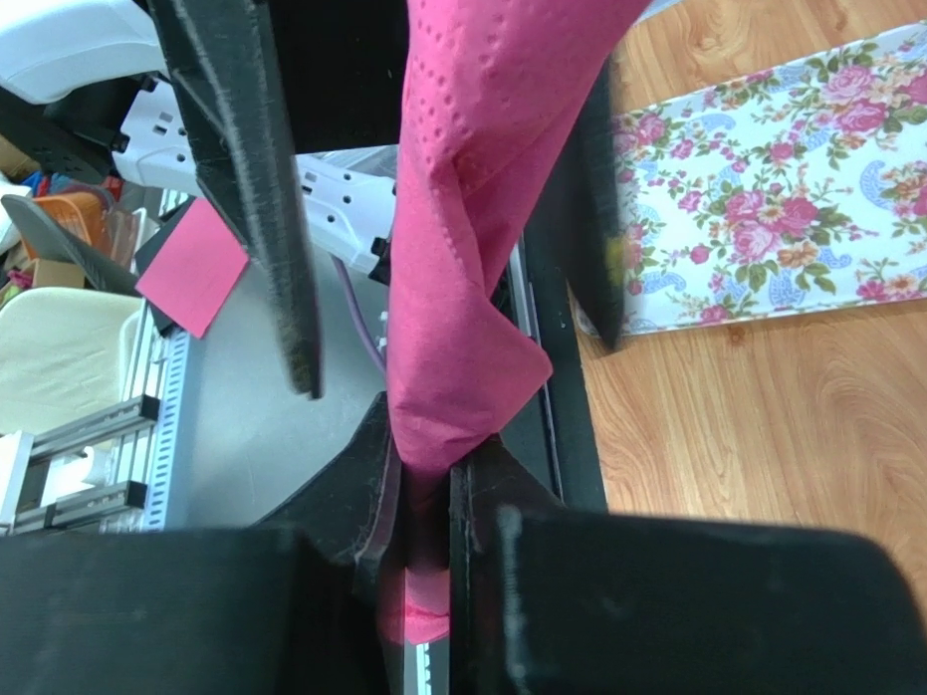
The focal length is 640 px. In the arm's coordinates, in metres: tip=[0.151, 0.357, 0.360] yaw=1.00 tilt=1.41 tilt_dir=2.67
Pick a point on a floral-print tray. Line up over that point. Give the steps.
Floral-print tray: at (838, 183)
Spot straight below the gripper: (707, 585)
Gap right in the picture ≈ 0.144 m
Gap up in the picture ≈ 0.257 m
Picture right, in the arm's axes = (cos(yaw), sin(yaw)) = (cos(1.00), sin(1.00)) = (0.540, 0.841)
Picture up, in the arm's axes = (-sin(yaw), cos(yaw)) = (-0.841, 0.540)
Move = gap right × picture right + gap up × picture up = 0.144 × (0.540, 0.841) + 0.257 × (-0.841, 0.540) = (-0.138, 0.260) m
Target = tip + move = (0.151, 0.357) + (-0.138, 0.260) = (0.013, 0.617) m
Distance to move = √((-0.138)² + 0.260²) = 0.294 m
Lined up already (within 0.02 m)? 0.294 ≥ 0.02, so no
